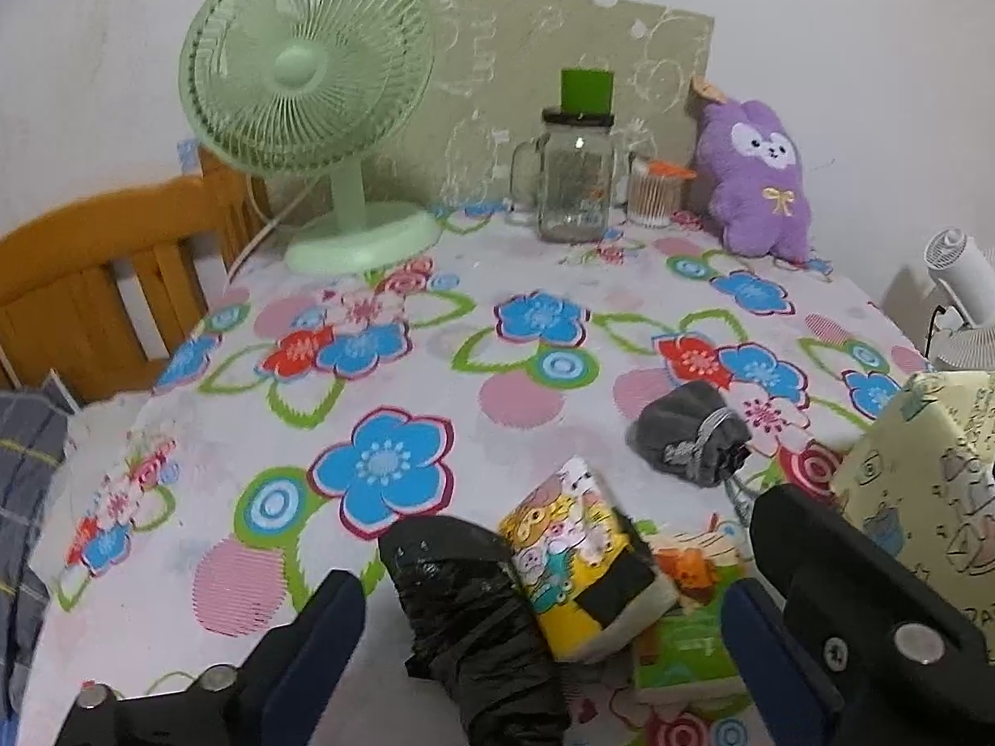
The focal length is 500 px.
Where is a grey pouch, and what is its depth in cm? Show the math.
Location: (688, 430)
Endpoints: (655, 400), (732, 477)
Span in the image = √((732 - 655)² + (477 - 400)²) = 109 px
Actual span ≈ 5.9 cm
Distance = focal length × actual span / span in the image = 500 × 5.9 / 109 = 27.1 cm
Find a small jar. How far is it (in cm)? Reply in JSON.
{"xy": [653, 190], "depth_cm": 51.3}
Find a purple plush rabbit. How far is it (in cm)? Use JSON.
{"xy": [757, 180], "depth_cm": 46.7}
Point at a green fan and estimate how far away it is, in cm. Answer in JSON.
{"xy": [308, 86], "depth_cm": 27.3}
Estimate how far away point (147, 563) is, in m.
0.21
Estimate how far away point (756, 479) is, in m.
0.27
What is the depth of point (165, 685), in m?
0.16
